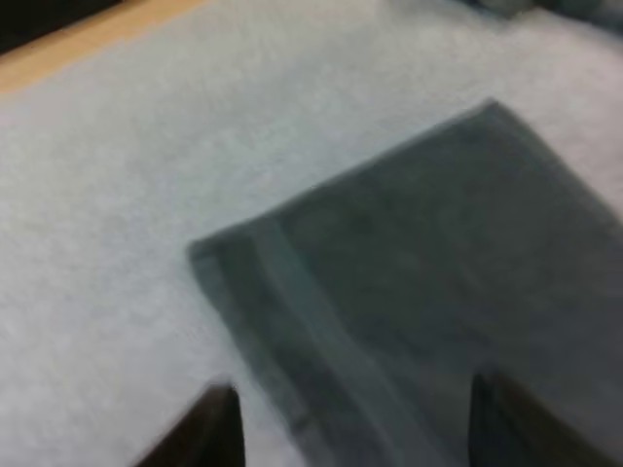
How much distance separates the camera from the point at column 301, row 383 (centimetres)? I'd estimate 40.5 centimetres.
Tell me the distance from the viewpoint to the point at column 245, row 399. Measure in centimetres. The camera is 40.0 centimetres from the point at column 245, row 399.
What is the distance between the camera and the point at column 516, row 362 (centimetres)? The camera is 41.1 centimetres from the point at column 516, row 362.
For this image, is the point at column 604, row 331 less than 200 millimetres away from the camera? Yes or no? no
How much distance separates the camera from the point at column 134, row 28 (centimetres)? Around 55.4 centimetres.
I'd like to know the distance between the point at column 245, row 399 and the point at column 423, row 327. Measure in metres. About 0.134 metres, straight-line.
